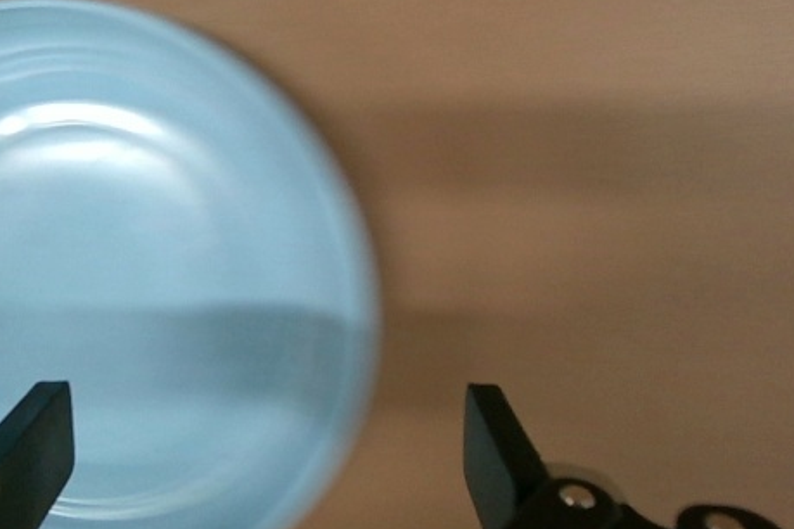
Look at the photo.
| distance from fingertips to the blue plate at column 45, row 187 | 4.6 inches |
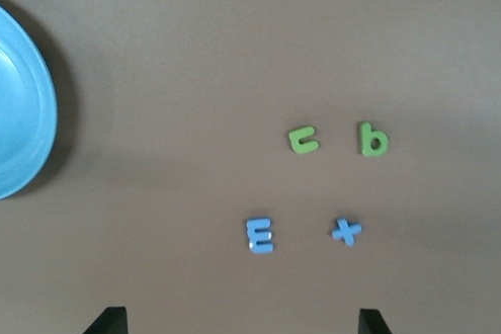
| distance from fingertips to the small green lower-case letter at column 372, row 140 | 10.3 inches |
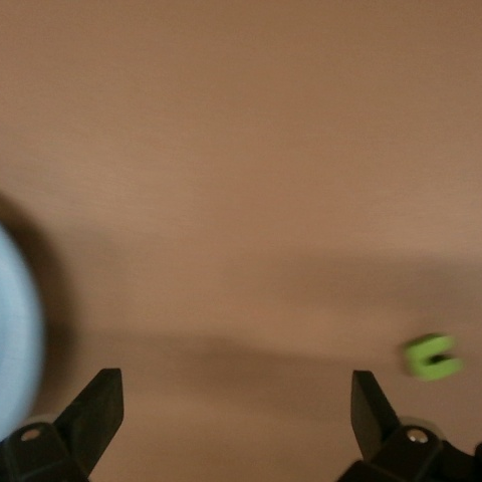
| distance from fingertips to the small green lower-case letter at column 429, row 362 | 5.2 inches |
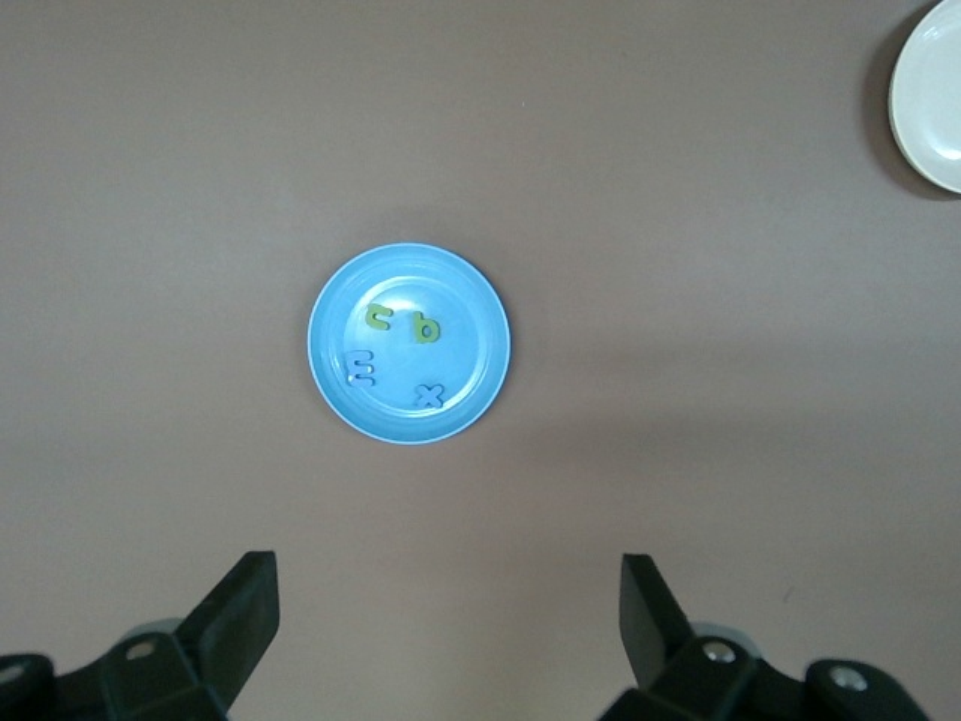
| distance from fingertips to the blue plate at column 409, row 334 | 17.5 inches |
